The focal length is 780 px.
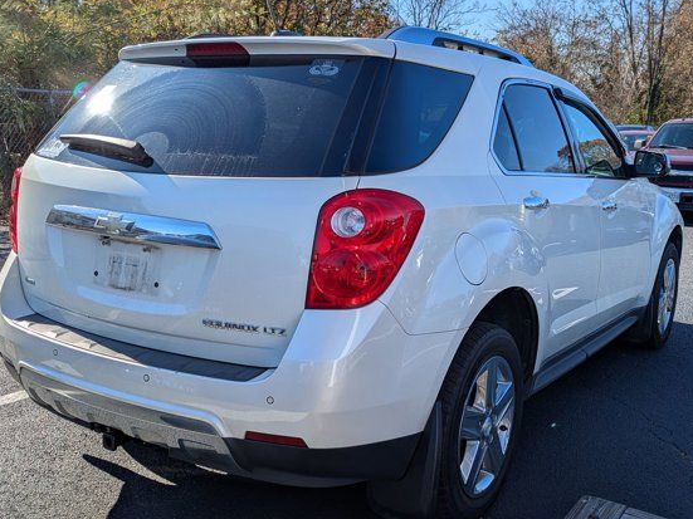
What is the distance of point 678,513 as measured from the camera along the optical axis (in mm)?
3318

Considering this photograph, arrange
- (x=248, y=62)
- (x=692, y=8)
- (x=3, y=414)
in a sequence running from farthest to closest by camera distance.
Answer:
(x=692, y=8)
(x=3, y=414)
(x=248, y=62)

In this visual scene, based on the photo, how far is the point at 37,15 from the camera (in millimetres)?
12015

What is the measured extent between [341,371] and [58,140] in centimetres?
164

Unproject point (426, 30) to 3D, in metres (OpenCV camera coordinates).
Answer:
(0.37, -1.05, 3.56)

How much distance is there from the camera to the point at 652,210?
5235 mm

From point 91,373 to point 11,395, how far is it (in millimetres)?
1818

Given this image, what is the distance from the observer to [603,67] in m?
40.0

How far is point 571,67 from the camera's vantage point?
39505 millimetres

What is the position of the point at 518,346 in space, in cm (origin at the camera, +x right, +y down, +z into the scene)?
(79, 40, 358)

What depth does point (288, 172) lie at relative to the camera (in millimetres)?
2598

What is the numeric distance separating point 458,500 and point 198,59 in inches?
78.1

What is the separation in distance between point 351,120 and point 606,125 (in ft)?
9.35

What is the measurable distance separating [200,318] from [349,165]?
0.72 metres

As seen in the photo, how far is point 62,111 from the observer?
37.1 ft

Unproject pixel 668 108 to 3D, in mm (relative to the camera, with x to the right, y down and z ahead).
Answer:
(16042, -7519, 38991)

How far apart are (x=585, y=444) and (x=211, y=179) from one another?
8.12 ft

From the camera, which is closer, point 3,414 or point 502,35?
point 3,414

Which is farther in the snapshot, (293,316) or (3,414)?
(3,414)

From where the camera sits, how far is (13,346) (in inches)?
117

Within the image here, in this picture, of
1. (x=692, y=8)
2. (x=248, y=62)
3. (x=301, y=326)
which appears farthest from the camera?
(x=692, y=8)

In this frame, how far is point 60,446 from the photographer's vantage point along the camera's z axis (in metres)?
3.63

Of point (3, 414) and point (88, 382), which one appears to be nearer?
point (88, 382)
